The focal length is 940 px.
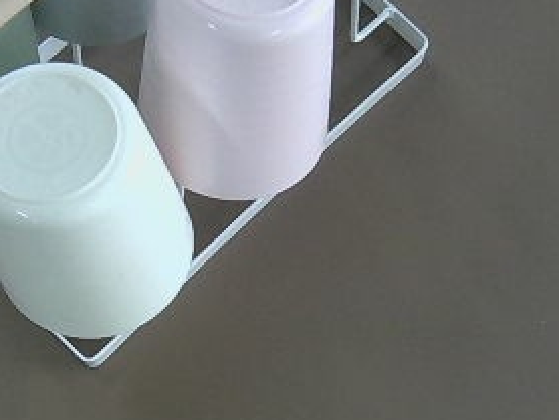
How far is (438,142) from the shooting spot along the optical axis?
1.540ft

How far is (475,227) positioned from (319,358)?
0.100 metres

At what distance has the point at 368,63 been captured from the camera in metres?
0.480

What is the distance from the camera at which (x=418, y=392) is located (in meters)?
0.428

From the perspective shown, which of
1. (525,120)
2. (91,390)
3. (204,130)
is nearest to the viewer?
(204,130)

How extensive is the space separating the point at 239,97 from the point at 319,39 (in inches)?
1.28

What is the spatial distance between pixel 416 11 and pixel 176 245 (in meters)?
0.221

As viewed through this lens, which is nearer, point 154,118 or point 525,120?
point 154,118

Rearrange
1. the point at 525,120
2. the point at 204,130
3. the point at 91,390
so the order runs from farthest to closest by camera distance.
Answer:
1. the point at 525,120
2. the point at 91,390
3. the point at 204,130

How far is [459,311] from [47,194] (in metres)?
0.231

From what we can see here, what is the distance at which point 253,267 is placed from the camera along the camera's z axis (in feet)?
1.453

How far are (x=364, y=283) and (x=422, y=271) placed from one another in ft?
0.094

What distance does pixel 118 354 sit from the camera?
0.425m

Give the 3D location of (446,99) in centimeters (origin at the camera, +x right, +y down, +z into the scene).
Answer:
(8.3, -5.4, 47.7)

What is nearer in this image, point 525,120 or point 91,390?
point 91,390

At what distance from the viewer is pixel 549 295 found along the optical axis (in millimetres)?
447

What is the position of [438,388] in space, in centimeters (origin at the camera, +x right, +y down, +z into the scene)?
(7.4, 8.2, 43.0)

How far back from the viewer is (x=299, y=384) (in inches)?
16.77

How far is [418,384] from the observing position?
429 millimetres

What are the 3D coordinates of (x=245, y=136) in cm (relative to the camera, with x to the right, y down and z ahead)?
(-1.2, -2.5, 33.1)

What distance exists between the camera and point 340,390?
42.6cm

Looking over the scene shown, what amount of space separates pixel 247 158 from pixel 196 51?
0.048 meters
